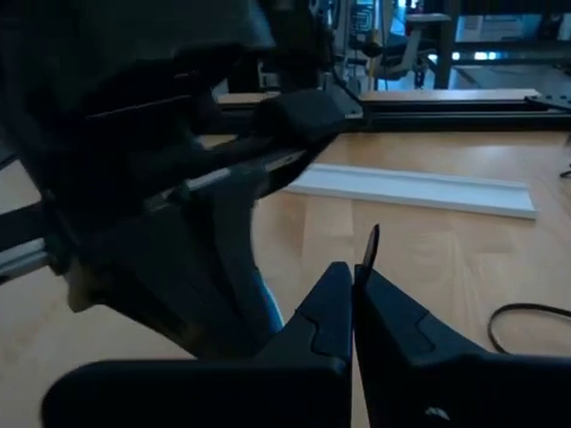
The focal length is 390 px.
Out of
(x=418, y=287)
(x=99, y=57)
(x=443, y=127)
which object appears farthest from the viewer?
(x=443, y=127)

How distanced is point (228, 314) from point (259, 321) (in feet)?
0.042

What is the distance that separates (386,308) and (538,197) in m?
0.374

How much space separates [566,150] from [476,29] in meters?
2.791

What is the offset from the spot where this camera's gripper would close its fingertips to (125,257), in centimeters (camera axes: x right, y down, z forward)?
(-6.3, -0.7, 0.6)

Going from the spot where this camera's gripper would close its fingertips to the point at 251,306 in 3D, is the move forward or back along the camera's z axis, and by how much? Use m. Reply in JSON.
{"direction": "forward", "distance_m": 0.031}

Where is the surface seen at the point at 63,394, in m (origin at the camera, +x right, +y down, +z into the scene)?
(-0.021, 0.017, 0.037)

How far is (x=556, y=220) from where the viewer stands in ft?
1.116

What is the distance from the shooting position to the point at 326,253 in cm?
32.4

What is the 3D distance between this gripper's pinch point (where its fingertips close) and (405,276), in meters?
0.205

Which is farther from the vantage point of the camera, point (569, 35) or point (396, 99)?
point (569, 35)

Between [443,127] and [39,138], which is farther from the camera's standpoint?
[443,127]

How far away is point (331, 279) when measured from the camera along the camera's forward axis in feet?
0.303

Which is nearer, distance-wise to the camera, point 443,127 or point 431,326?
point 431,326

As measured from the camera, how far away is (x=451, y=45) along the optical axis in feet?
6.641

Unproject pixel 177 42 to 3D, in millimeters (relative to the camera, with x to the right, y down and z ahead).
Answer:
(-25, -40, 92)

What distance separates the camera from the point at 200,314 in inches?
5.04

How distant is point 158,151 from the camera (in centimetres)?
12.5

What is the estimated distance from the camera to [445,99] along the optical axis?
0.559 m

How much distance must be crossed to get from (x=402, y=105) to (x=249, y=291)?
1.577ft

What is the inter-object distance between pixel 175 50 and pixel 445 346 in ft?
0.276

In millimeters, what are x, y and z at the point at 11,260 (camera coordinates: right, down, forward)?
(-72, 12, 105)

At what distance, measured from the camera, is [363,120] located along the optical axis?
1.670 ft

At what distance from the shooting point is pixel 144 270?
118 millimetres

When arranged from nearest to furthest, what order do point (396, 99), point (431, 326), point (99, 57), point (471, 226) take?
point (431, 326) < point (99, 57) < point (471, 226) < point (396, 99)

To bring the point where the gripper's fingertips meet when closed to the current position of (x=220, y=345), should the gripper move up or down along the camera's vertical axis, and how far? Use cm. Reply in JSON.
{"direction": "down", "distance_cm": 2.5}

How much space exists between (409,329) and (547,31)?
3.559 m
